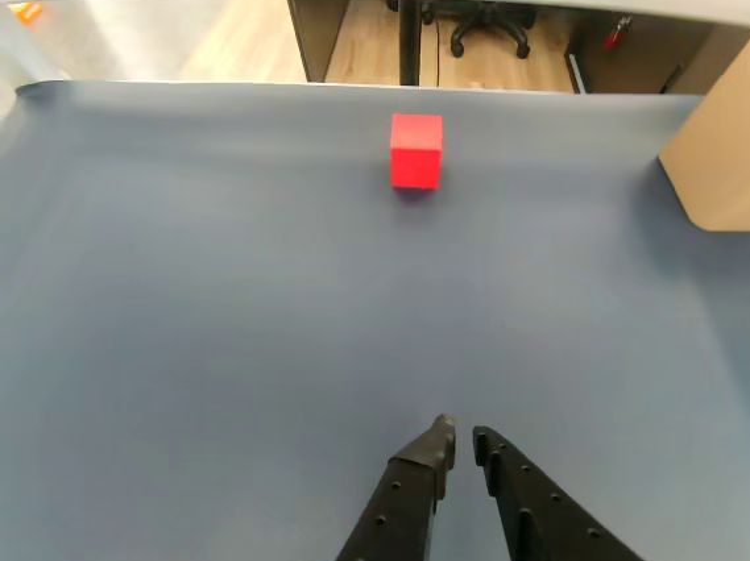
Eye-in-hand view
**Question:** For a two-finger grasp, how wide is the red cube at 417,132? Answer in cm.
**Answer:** 3.3 cm

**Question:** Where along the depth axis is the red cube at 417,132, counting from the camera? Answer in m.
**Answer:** 0.219 m

